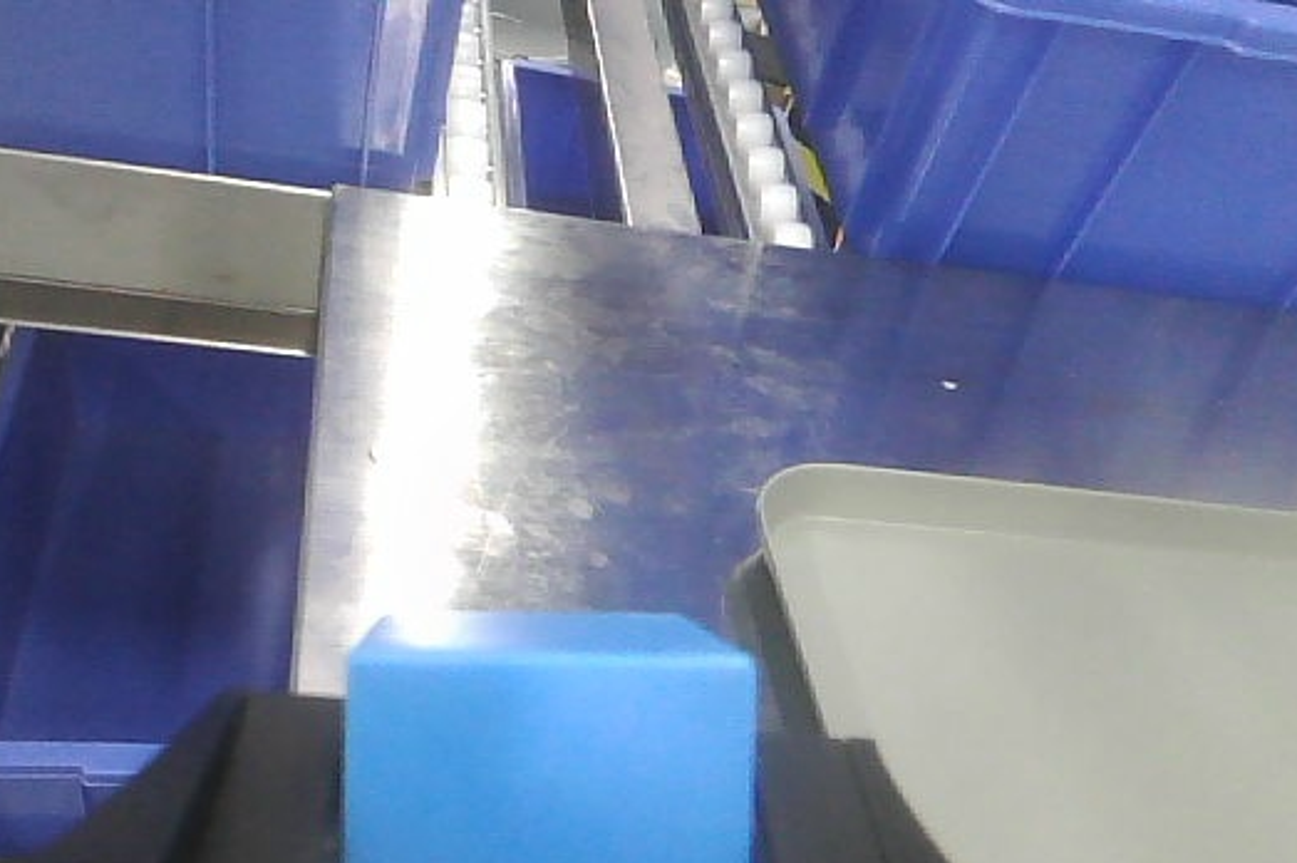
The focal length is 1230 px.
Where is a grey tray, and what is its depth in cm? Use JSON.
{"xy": [1089, 680], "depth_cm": 36.2}
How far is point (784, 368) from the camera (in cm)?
49.4
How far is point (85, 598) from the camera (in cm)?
104.0
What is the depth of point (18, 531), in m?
0.995
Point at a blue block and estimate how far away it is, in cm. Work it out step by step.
Location: (551, 767)
Edges: (345, 834), (749, 841)
Size in pixels = sqrt((749 - 345)^2 + (841 - 834)^2) = 404 px
Physical size ≈ 3.2 cm
Distance = focal length * physical size / size in pixels = 1230 * 3.2 / 404 = 9.7 cm
